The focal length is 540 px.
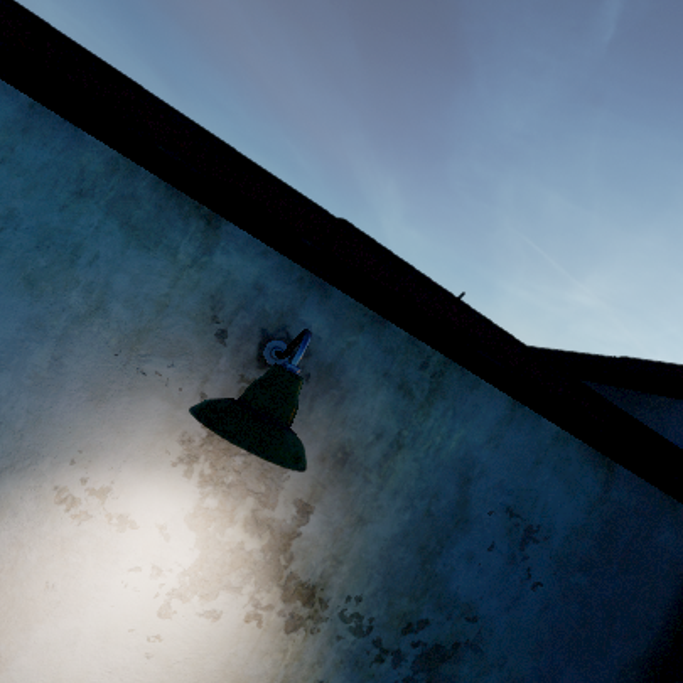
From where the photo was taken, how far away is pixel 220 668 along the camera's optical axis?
2.53 meters

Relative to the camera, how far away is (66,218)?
2272 millimetres

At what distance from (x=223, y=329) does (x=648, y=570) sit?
2818 mm

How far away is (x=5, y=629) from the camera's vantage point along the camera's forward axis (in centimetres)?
233

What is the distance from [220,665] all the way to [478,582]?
1.29 m

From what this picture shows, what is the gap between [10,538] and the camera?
2.31m

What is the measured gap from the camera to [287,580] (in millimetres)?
2569

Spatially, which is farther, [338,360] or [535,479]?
[535,479]

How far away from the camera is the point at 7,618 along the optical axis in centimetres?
233

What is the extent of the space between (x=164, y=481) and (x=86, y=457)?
31cm

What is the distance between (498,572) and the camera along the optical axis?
2827 mm

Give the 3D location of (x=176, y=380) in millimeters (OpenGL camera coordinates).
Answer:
(-683, -163, -2404)

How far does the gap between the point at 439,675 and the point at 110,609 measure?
1.62 meters

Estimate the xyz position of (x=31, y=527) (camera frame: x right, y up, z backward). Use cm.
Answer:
(-120, -73, -232)

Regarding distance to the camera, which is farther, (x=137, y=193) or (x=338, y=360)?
(x=338, y=360)

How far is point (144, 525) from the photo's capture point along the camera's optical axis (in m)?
2.41

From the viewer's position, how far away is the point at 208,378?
243 centimetres

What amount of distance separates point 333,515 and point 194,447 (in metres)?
0.71

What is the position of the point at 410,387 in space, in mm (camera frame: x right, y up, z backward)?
(354, -225, -2648)

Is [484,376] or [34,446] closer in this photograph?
[34,446]

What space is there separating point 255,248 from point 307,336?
0.62 meters
